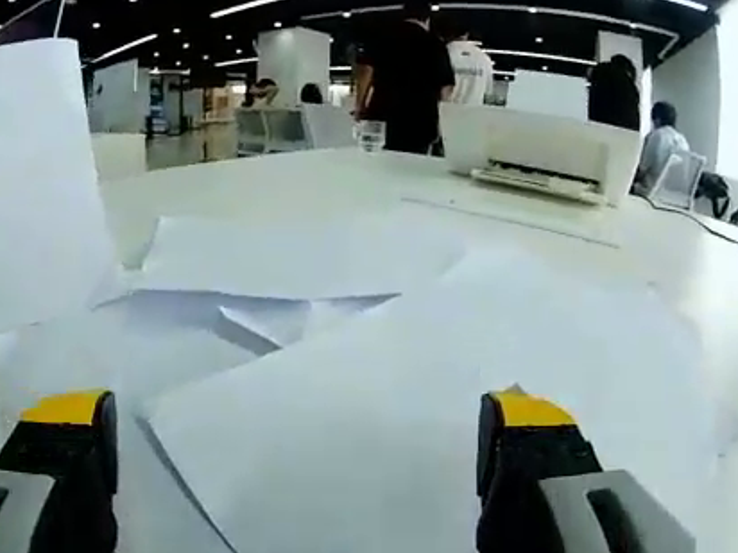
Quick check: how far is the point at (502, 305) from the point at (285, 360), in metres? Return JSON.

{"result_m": 0.140}

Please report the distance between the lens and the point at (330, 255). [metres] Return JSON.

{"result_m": 0.285}

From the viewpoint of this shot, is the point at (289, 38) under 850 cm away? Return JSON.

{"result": true}

